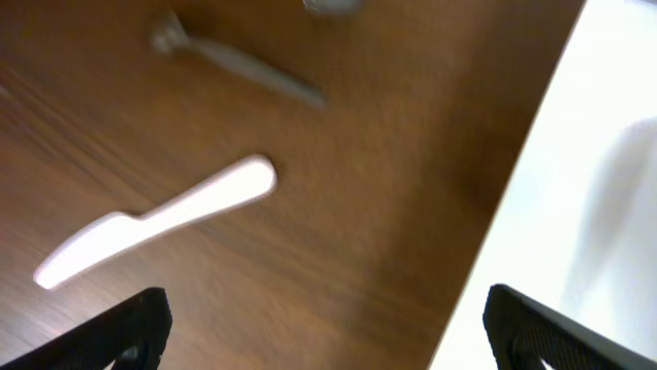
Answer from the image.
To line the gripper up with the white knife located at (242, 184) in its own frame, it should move 5.5 cm left and 2.1 cm down.
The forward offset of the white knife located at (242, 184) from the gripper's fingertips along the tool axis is 12.2 cm.
